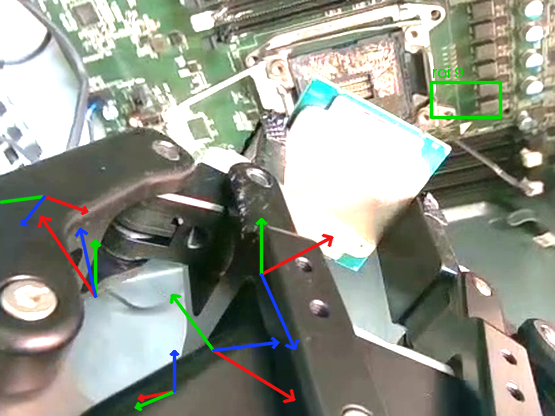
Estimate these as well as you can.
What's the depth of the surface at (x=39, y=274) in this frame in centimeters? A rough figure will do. Around 7 cm.
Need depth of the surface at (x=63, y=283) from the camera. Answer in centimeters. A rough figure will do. Around 7 cm.
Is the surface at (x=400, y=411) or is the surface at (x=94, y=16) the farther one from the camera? The surface at (x=94, y=16).
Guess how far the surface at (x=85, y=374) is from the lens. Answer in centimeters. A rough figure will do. Around 29 cm.
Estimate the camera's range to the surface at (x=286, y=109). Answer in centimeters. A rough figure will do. Around 27 cm.
